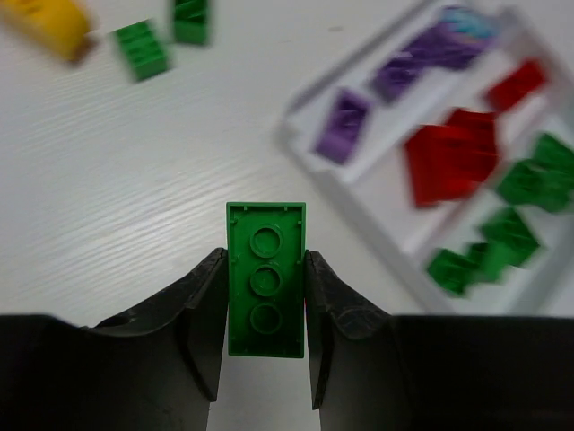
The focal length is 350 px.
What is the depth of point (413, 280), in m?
0.292
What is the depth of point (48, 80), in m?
0.247
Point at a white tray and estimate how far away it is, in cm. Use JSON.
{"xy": [369, 190], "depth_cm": 29.2}
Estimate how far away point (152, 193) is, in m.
0.253
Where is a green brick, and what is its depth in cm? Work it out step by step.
Pixel: (265, 233)
Opposite edges: (266, 203), (266, 356)
Size in pixels = 356 - 203 = 153 px
Physical size ≈ 6.2 cm
Distance from the camera = focal length * physical size / size in pixels = 350 * 6.2 / 153 = 14.2 cm
